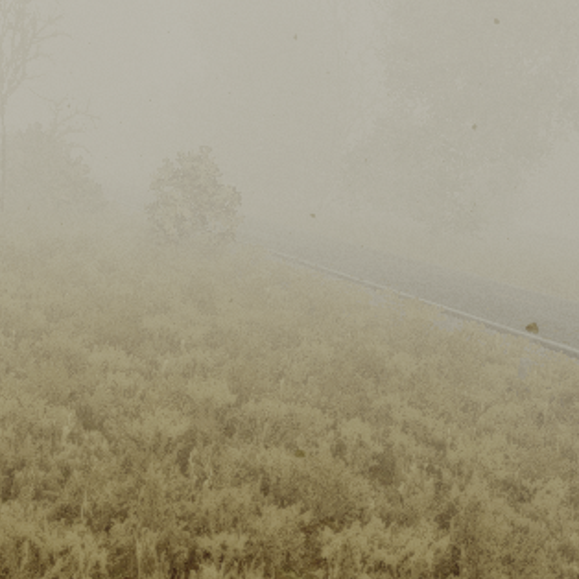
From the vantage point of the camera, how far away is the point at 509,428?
8.63 m

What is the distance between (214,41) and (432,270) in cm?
3274

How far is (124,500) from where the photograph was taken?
4.80m

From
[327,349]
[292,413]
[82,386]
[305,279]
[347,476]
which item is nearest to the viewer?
[347,476]

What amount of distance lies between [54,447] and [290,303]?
8456 millimetres

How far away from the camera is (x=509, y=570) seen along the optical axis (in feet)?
17.3

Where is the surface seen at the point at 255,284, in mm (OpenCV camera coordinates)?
(-886, -101, 14192)

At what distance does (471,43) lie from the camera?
1170 inches

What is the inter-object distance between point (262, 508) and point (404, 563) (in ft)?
4.11

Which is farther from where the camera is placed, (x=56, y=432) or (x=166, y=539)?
(x=56, y=432)

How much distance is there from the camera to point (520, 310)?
17.2 meters

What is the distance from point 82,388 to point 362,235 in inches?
990

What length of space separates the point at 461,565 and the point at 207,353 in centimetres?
461

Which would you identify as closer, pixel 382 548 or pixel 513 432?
pixel 382 548

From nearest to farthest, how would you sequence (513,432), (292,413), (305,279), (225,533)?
1. (225,533)
2. (292,413)
3. (513,432)
4. (305,279)

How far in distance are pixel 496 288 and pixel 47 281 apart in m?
14.8

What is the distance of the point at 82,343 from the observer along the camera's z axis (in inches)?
345

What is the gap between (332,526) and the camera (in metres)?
5.96

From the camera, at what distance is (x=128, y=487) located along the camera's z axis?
16.8 ft
